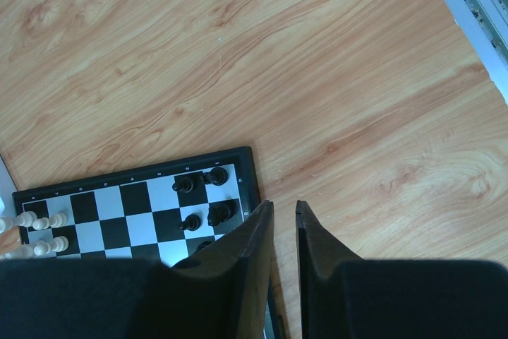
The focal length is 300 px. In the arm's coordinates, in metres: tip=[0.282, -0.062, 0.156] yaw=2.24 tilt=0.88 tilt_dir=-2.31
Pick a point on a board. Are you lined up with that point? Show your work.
Board: pixel (123, 207)
Spot straight below the gripper: (319, 187)
Offset right in the image ~ -0.200 m
Offset up in the image ~ -0.023 m
Image right, in the arm's axes = (cos(yaw), sin(yaw)) = (cos(2.24), sin(2.24)) = (-0.620, 0.784)
Image up, in the arm's axes = (-sin(yaw), cos(yaw)) = (-0.784, -0.620)
Move = offset right * image right + offset up * image up = -0.200 * (-0.620, 0.784) + (-0.023) * (-0.784, -0.620) = (0.142, -0.143) m
New position = tip + move = (0.282, -0.062) + (0.142, -0.143) = (0.424, -0.205) m
Length of the move = sqrt(0.142**2 + (-0.143)**2) = 0.202 m
Lined up (within 0.02 m)? 0.202 >= 0.02, so no
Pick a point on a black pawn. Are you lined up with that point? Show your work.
Black pawn: pixel (216, 176)
Spot straight below the gripper: (319, 187)
Offset right in the image ~ -0.092 m
Offset up in the image ~ 0.010 m
Image right, in the arm's axes = (cos(yaw), sin(yaw)) = (cos(2.24), sin(2.24)) = (-0.620, 0.784)
Image up, in the arm's axes = (-sin(yaw), cos(yaw)) = (-0.784, -0.620)
Move = offset right * image right + offset up * image up = -0.092 * (-0.620, 0.784) + 0.010 * (-0.784, -0.620) = (0.049, -0.078) m
New position = tip + move = (0.282, -0.062) + (0.049, -0.078) = (0.331, -0.140) m
Length of the move = sqrt(0.049**2 + (-0.078)**2) = 0.092 m
Lined up (within 0.02 m)? 0.092 >= 0.02, so no
